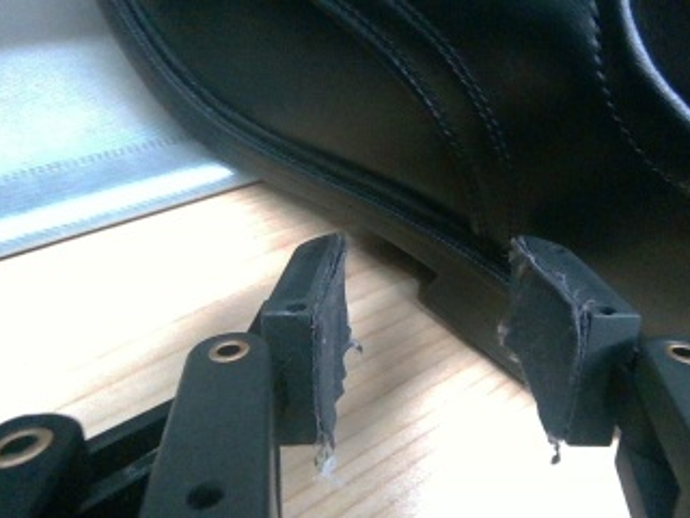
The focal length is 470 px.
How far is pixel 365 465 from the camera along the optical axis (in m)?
0.122

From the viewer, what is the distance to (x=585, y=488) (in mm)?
124

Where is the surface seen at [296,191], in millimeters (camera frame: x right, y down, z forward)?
(-14, -21, 145)

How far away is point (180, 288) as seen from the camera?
0.459ft

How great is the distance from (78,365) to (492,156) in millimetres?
114

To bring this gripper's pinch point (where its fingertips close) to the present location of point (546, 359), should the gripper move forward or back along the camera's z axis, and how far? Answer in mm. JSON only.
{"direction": "back", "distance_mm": 30}

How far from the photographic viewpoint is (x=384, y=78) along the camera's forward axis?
11.0 cm

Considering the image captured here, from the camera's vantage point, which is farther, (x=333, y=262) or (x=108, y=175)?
(x=108, y=175)

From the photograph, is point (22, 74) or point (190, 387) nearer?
point (190, 387)

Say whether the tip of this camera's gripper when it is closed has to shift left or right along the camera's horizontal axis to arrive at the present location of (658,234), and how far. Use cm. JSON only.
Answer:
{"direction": "right", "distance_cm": 4.6}

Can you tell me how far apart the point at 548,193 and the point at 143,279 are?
0.112 metres

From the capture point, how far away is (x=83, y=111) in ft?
0.550

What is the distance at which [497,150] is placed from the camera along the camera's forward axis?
8.9cm

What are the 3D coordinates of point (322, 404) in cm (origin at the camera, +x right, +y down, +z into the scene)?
(-0.4, 2.4, 7.7)

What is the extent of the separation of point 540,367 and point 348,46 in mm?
83

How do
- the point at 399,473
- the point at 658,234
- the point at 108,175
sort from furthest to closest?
the point at 108,175 → the point at 399,473 → the point at 658,234

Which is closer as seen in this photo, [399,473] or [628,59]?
[628,59]

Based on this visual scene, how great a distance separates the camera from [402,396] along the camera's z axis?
132 mm

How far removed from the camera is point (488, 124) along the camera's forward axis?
0.088 meters

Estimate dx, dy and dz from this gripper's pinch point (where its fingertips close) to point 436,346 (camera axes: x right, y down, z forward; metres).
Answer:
(0.008, 0.019, 0.029)

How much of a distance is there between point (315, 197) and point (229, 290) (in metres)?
0.038

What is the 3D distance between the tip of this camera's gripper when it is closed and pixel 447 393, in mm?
40

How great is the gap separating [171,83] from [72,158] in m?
0.049

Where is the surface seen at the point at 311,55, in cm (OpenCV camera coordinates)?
(-0.8, -5.1, 11.7)

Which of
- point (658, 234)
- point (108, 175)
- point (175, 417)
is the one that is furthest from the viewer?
point (108, 175)

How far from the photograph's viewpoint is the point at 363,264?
0.152 metres
